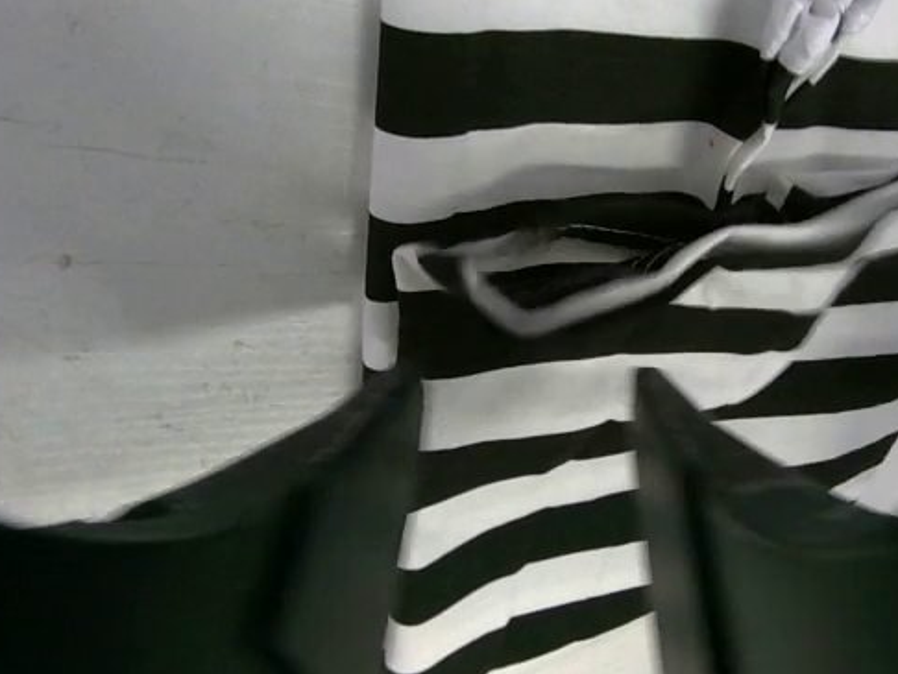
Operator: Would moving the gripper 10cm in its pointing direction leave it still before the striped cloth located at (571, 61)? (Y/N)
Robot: N.
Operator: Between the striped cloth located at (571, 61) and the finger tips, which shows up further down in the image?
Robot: The finger tips.
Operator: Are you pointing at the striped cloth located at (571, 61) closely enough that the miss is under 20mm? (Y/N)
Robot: N.
